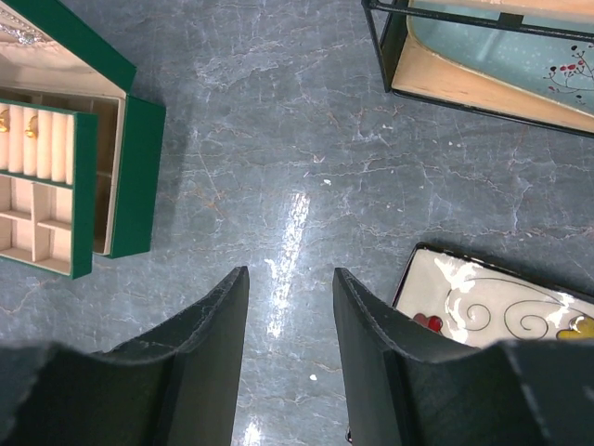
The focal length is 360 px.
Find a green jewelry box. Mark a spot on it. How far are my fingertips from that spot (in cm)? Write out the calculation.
Where the fingertips would meet: at (290, 274), depth ≈ 14.9 cm
Green jewelry box: at (60, 70), depth ≈ 36.3 cm
Forward = object depth - fingertip depth = 36.3 - 14.9 = 21.4 cm
Right of the fingertips ≈ -23.5 cm
Down from the fingertips ≈ -17.6 cm
Distance = √(forward² + right² + down²) = √(21.4² + (-23.5)² + (-17.6)²) = 36.3 cm
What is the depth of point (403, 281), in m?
0.327
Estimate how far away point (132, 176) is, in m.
0.390
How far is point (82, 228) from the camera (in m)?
0.339
